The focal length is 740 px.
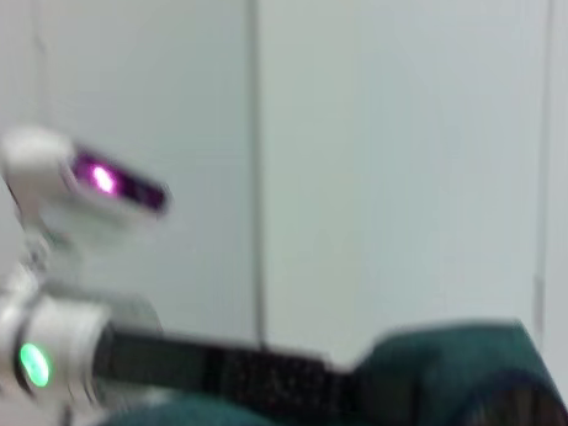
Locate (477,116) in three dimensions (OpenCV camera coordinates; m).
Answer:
(0.174, -0.087, 0.677)

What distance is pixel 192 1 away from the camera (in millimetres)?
1180

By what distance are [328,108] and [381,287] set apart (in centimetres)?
25.3

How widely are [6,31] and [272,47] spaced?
15.49 inches

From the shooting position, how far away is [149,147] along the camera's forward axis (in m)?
1.214

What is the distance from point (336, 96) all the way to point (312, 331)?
14.45 inches

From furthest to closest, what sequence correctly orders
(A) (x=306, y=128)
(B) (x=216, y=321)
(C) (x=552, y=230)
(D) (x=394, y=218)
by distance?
(B) (x=216, y=321), (A) (x=306, y=128), (D) (x=394, y=218), (C) (x=552, y=230)

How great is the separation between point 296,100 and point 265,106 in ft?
0.443

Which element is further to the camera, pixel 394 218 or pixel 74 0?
pixel 74 0

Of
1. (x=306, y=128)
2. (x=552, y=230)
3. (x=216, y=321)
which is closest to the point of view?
(x=552, y=230)

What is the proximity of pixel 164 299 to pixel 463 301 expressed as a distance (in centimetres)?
67.7

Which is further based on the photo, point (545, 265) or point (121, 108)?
point (121, 108)

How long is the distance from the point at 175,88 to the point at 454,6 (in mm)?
603

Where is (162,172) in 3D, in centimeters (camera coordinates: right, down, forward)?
(-20.1, -6.6, 123.0)

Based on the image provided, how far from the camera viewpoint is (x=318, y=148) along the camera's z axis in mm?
1029

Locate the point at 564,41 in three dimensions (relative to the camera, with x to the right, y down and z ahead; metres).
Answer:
(0.210, -0.128, 0.567)

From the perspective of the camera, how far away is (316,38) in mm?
1004

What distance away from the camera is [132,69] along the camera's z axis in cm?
117.9

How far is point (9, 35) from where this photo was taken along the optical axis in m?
1.119

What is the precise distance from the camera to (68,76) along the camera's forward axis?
3.791 ft

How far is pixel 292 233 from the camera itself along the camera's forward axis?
115.5 centimetres

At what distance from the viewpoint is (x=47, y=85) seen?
115.0 centimetres
